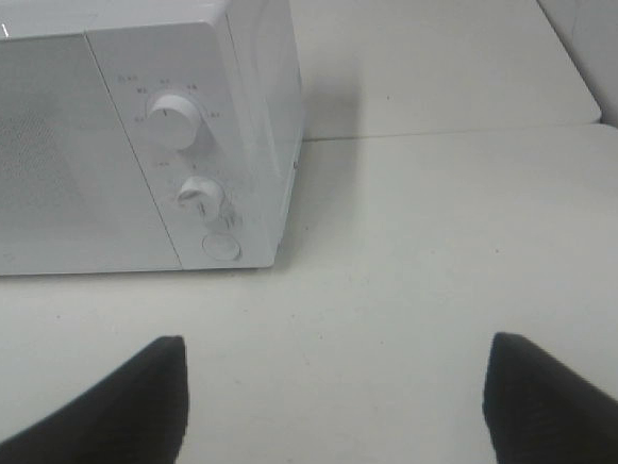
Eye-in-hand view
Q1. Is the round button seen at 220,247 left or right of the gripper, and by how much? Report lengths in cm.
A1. Left by 10.1 cm

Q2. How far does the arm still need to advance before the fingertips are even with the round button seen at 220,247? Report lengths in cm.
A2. ~36.6 cm

